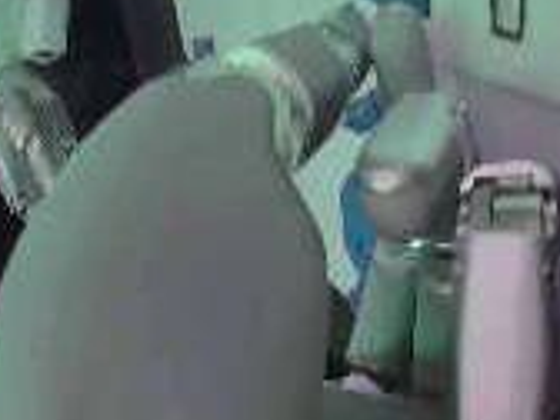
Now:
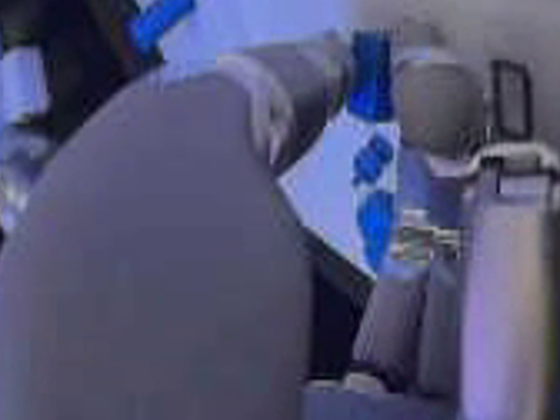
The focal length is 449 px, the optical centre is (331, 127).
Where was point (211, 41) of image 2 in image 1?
out of view
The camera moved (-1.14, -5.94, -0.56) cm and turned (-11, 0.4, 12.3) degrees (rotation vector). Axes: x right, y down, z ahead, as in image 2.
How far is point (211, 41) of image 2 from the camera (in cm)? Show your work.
Same point in image 1: out of view, so can't triangulate
Depth ≈ 26.4 cm
